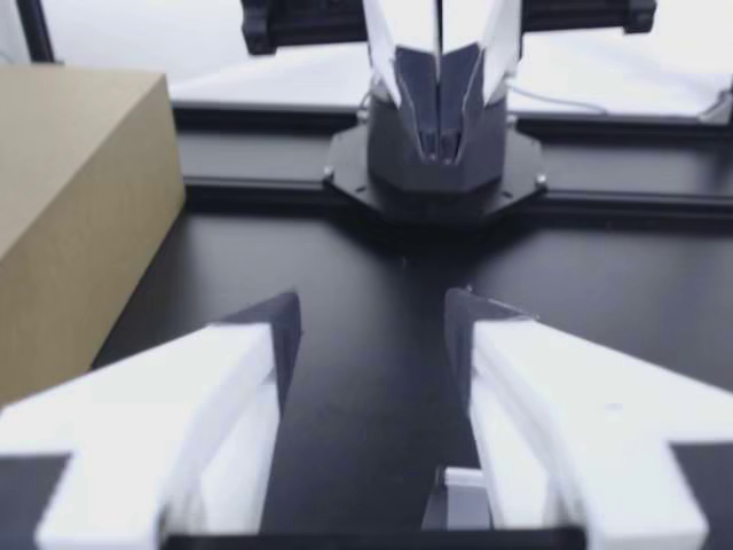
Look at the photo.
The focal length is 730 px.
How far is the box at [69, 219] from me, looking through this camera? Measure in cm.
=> roughly 44.3 centimetres
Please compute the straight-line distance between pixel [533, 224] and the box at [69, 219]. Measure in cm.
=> roughly 36.5 centimetres
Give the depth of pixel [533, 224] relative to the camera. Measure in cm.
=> roughly 62.4 centimetres
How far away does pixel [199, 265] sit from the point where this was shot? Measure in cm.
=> roughly 57.8 centimetres
